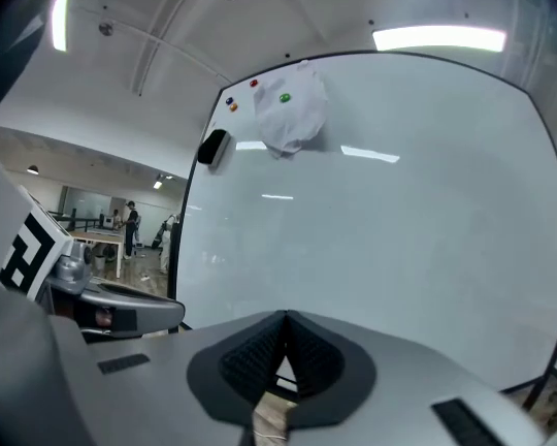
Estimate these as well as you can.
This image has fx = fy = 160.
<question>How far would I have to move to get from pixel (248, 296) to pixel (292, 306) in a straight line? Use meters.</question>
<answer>Somewhere around 0.107 m.</answer>
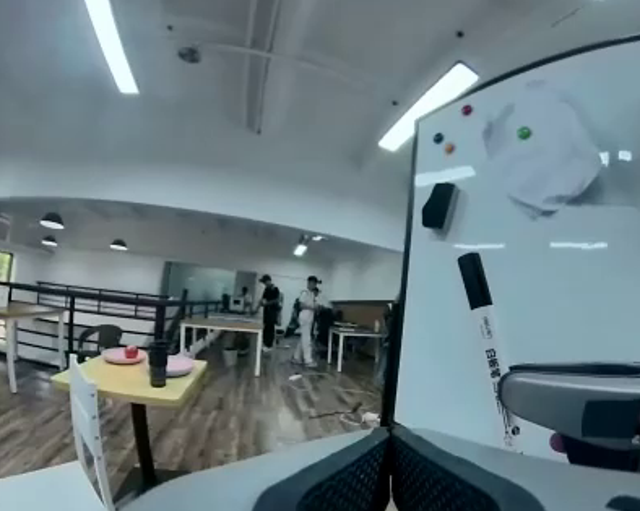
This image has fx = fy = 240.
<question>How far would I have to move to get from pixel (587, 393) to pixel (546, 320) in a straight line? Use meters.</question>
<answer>Somewhere around 0.331 m.</answer>
